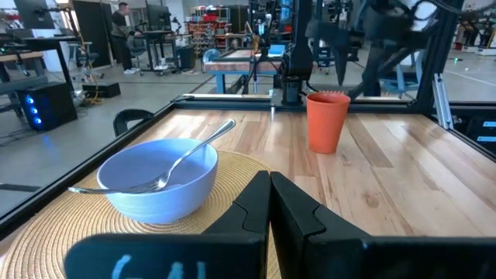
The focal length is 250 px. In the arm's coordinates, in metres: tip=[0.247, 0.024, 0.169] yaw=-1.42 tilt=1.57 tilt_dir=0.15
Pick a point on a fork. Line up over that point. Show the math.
Fork: at (182, 160)
Going straight down, the gripper lands: below the image
Gap right in the image ≈ -0.120 m
Gap up in the image ≈ 0.266 m
Image right, in the arm's axes = (cos(yaw), sin(yaw)) = (cos(-1.42), sin(-1.42)) = (0.150, -0.989)
Image up, in the arm's axes = (-sin(yaw), cos(yaw)) = (0.989, 0.150)
Move = gap right · image right + gap up · image up = -0.120 · (0.150, -0.989) + 0.266 · (0.989, 0.150) = (0.245, 0.159) m
Target = tip + move = (0.247, 0.024) + (0.245, 0.159) = (0.492, 0.183) m
Length of the move = √(0.245² + 0.159²) = 0.292 m
Lined up before the move (within 0.02 m)? 0.292 ≥ 0.02, so no
